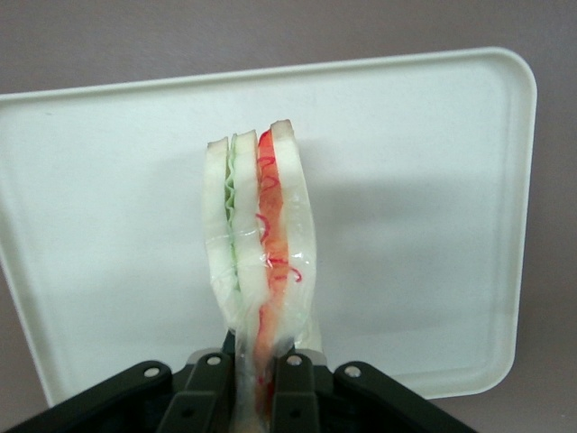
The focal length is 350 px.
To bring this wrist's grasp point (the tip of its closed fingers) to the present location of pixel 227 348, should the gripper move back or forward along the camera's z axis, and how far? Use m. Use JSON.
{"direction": "back", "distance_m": 0.036}

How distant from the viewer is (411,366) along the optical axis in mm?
295

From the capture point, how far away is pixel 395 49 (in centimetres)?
23.4

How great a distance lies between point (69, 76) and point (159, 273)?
14.9cm

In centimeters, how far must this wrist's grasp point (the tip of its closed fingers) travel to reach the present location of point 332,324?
13.0

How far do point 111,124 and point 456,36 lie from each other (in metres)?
0.241

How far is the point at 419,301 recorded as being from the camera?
280 mm

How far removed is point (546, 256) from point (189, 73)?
301mm

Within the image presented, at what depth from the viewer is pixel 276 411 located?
0.087 meters

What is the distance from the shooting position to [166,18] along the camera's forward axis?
0.226m

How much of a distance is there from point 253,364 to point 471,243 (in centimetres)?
21.0

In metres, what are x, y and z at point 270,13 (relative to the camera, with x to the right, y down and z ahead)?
(-0.014, -0.135, 0.226)

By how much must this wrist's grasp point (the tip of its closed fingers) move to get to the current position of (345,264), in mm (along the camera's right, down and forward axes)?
(54, -19, 106)

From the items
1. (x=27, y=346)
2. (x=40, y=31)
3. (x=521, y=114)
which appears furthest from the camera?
(x=27, y=346)

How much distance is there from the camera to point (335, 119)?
0.797 feet

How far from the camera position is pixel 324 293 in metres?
0.275

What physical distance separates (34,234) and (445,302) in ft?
1.048

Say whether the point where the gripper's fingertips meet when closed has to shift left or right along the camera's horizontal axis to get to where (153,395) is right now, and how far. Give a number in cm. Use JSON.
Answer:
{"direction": "left", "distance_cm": 2.9}

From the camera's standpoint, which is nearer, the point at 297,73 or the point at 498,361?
the point at 297,73

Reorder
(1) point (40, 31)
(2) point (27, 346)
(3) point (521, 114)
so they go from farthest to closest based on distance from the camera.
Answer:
(2) point (27, 346)
(3) point (521, 114)
(1) point (40, 31)

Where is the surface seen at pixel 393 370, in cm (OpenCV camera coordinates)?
(8.7, 12.6, 29.5)

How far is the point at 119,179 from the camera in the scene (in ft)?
0.813

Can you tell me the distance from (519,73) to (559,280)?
165 millimetres

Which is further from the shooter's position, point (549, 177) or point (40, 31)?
point (549, 177)

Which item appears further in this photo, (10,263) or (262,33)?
(10,263)

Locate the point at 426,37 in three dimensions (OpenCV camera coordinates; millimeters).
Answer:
(91, -123, 233)

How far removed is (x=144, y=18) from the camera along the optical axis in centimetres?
22.5
